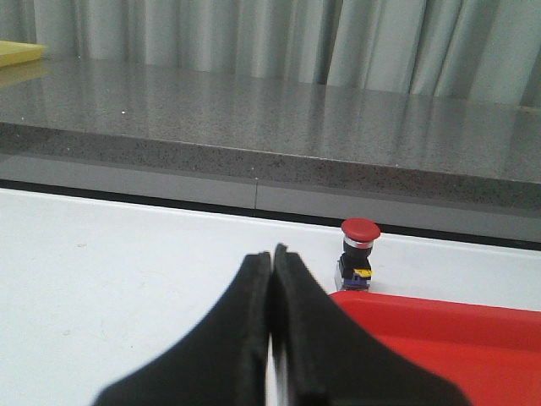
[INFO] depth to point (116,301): 38.5 centimeters
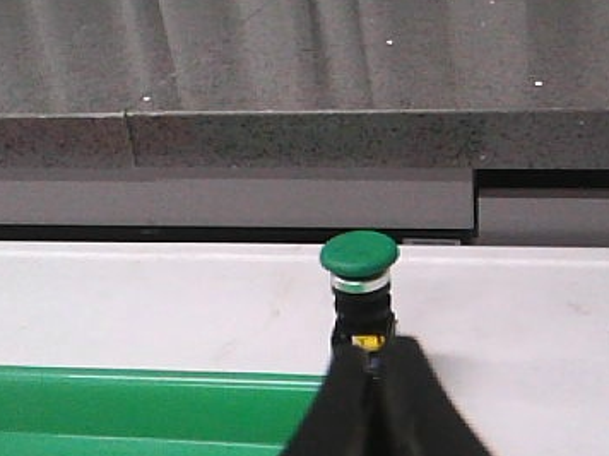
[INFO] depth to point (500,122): 49.5 centimeters
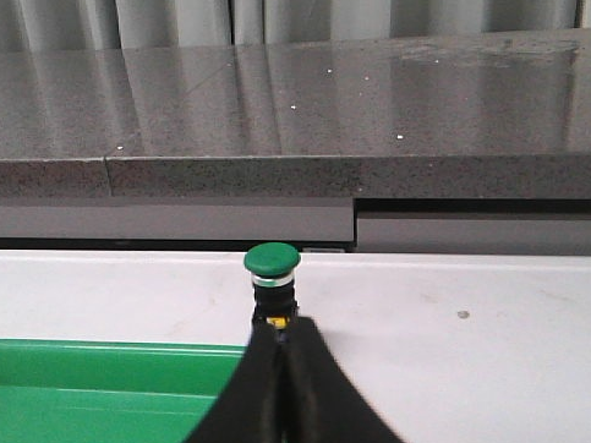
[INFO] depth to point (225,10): 112.6 centimeters
